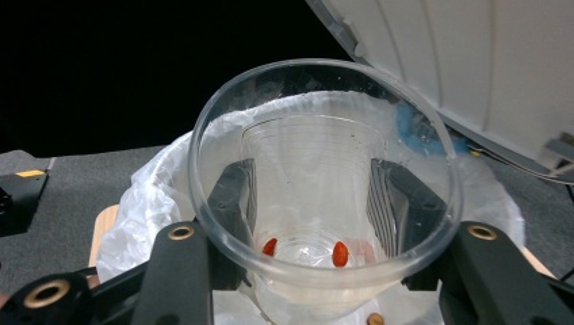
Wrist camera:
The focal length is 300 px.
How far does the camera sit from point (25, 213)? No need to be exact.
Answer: 112 cm.
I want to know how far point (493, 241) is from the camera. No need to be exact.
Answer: 7 cm.
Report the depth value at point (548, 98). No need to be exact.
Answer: 12 cm.
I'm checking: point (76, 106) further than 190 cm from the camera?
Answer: No.
